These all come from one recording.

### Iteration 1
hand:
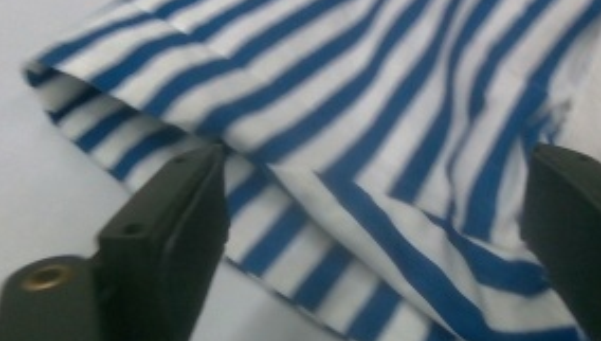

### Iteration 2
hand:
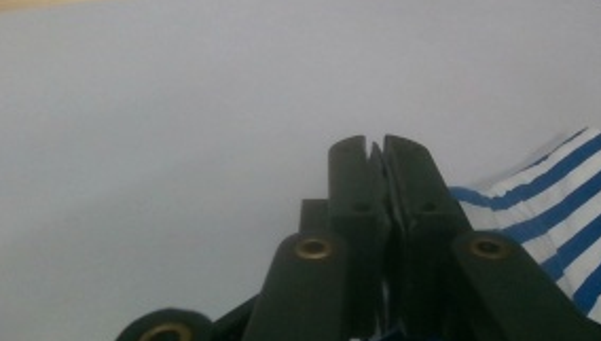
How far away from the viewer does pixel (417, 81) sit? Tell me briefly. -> Around 29.9 cm.
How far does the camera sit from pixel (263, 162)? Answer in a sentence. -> It's about 23.4 cm away.
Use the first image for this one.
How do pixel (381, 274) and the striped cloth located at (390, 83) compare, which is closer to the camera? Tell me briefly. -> Pixel (381, 274).
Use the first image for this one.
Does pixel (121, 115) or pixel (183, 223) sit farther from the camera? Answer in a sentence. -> I'd go with pixel (121, 115).
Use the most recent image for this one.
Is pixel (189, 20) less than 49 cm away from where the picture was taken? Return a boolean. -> true
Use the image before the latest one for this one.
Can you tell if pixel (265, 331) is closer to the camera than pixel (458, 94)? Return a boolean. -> true
